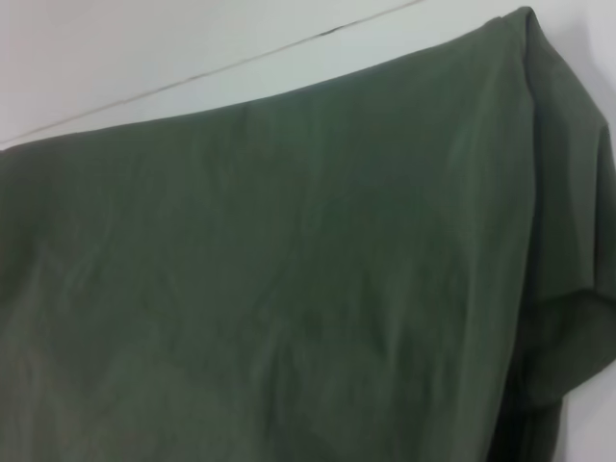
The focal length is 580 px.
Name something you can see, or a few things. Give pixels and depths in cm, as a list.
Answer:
- shirt (289, 260): 29.8 cm
- white table (144, 47): 47.4 cm

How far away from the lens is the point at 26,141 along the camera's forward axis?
0.507 meters

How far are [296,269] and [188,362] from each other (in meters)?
0.074

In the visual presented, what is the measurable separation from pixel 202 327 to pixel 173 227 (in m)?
0.077

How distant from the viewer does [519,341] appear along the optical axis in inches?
8.68

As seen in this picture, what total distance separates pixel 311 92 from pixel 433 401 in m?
0.197

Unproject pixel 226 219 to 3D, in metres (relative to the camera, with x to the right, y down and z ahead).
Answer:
(-0.050, -0.008, 0.335)

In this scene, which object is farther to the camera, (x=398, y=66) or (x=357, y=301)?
(x=398, y=66)

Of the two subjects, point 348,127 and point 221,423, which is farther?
point 348,127

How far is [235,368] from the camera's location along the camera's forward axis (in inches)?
11.20

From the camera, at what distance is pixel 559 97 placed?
260 millimetres

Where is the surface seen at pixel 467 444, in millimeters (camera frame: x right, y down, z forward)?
(56, 76, 213)

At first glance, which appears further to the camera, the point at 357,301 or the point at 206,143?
the point at 206,143

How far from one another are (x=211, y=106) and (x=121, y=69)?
0.131 m

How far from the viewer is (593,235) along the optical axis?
0.735 feet

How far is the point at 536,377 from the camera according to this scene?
8.38 inches

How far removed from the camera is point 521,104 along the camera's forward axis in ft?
0.880

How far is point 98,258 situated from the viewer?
37.9 centimetres
